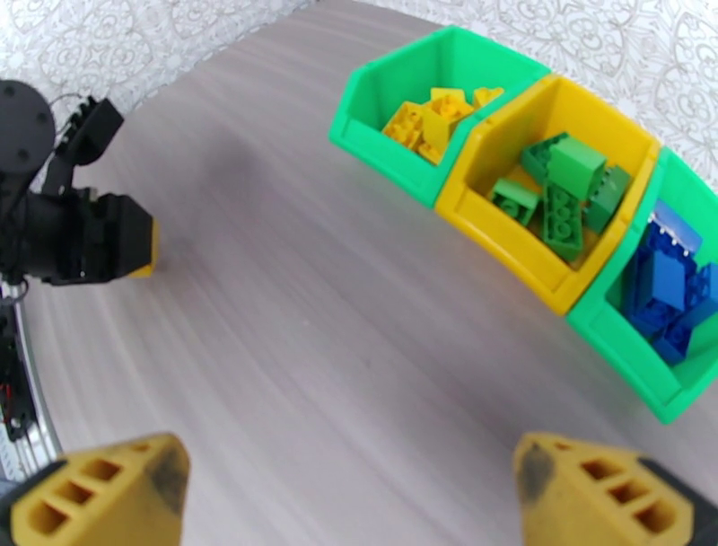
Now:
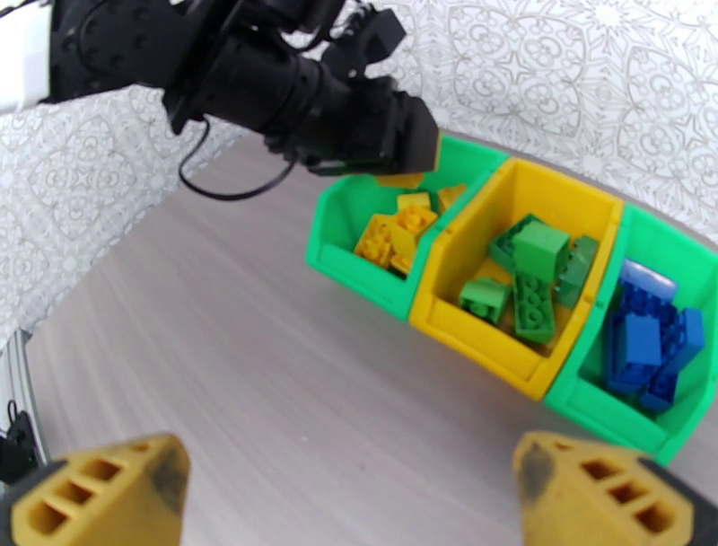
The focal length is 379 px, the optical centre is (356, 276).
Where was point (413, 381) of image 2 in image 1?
[430, 274]
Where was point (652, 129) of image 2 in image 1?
[691, 92]
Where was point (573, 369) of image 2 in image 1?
[601, 290]
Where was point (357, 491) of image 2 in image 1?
[358, 388]
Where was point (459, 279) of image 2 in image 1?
[489, 177]
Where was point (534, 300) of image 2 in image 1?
[564, 214]
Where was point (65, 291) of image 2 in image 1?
hidden
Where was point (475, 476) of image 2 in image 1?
[485, 388]
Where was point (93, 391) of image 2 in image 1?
hidden
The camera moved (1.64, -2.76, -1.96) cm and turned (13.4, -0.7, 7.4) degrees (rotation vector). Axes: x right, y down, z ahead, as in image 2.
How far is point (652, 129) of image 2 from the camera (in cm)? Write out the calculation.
In image 1: (691, 92)
Lens distortion: too large to triangulate
Estimated depth ≈ 30.2 cm
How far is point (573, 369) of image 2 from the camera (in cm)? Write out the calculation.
In image 1: (601, 290)
Lens distortion: too large to triangulate
Estimated depth ≈ 20.8 cm
